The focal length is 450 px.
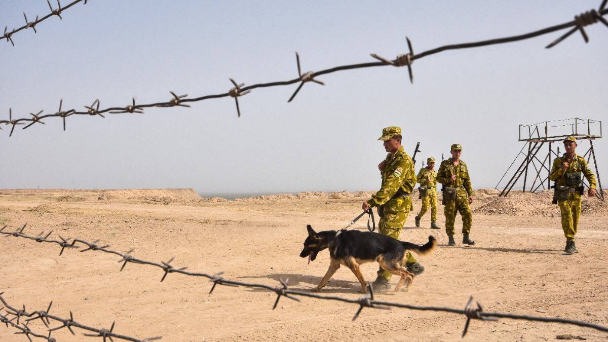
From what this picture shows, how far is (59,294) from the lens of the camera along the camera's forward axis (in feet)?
22.0

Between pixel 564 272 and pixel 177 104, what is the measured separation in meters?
7.40

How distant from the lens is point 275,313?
221 inches

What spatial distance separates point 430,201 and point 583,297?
8.64 m

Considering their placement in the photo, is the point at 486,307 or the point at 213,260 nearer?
the point at 486,307

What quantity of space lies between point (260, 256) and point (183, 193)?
5520 cm

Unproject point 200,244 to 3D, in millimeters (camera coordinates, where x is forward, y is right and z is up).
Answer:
(11414, -2647, -1890)

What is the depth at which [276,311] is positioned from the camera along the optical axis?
18.6ft

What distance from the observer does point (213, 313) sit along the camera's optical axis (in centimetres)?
563

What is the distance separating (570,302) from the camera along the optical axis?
5801mm

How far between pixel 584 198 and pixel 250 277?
21795 millimetres

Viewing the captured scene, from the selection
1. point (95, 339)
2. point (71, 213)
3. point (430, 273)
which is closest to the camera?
point (95, 339)

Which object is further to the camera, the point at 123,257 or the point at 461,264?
the point at 461,264

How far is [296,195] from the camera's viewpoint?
3372 cm

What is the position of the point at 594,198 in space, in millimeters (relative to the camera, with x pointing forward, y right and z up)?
(22500, 14634, -1403)

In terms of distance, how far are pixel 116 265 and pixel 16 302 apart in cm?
235

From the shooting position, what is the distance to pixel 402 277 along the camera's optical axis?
634 centimetres

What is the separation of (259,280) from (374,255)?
7.62 ft

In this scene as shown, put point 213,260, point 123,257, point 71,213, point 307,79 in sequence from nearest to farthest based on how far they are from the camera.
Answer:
point 307,79
point 123,257
point 213,260
point 71,213

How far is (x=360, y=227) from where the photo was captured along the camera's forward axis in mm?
14938

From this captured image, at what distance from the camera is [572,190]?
30.0 feet

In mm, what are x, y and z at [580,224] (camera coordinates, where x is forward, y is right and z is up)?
(15227, 9420, -1813)

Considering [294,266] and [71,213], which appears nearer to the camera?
[294,266]
